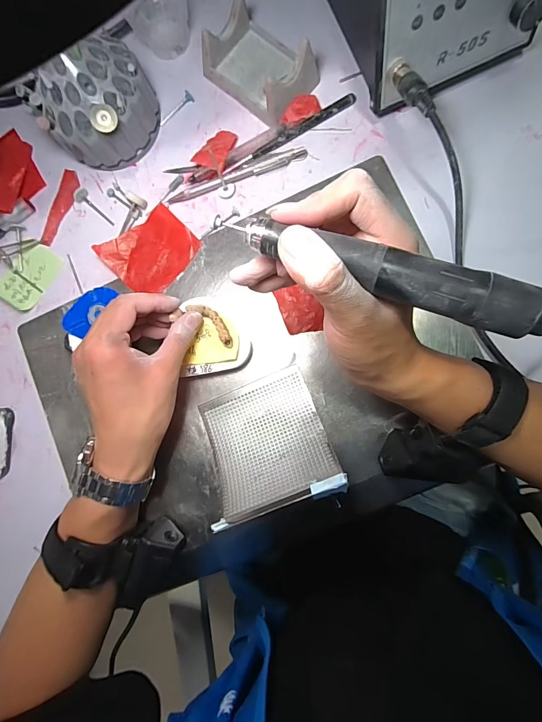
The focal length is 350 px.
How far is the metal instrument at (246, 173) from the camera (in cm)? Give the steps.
Endpoints: (169, 204), (307, 150)
Real size ≈ 14.2 cm
Size in pixels = √((307 - 169)² + (204 - 150)²) = 148 px
Depth = focal length × real size / size in pixels = 350 × 14.2 / 148 = 33.6 cm
